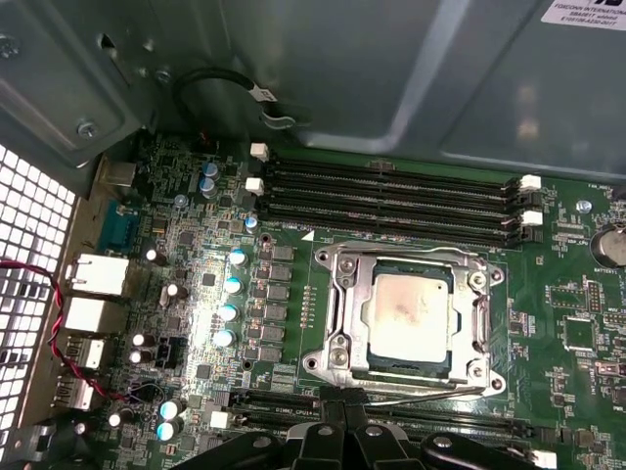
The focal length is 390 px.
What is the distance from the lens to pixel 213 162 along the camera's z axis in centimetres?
22.2

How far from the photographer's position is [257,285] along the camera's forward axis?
204 millimetres

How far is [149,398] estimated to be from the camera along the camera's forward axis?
186 mm

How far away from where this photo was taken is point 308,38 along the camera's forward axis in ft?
0.50

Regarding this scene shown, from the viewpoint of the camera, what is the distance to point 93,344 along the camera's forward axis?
18.0 centimetres

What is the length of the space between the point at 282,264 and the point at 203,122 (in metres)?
0.09

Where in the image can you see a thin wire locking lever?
[430,398]

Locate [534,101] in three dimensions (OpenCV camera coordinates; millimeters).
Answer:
(97, -61, 167)

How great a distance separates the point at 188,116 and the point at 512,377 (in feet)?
0.69

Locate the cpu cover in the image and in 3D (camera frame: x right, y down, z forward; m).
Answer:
(344, 295), at (0.017, 0.028, 0.199)

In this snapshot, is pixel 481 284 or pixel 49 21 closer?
pixel 49 21

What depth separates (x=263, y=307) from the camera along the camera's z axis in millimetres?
200

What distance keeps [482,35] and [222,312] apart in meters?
0.16

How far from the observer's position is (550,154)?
0.21 metres

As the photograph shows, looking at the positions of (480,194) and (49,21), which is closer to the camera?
(49,21)

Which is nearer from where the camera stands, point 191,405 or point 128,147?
point 191,405

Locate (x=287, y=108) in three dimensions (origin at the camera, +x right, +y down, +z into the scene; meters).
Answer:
(-0.012, -0.068, 0.198)

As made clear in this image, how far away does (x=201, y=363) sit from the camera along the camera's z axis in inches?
7.63

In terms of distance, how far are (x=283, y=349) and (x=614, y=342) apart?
17.5cm
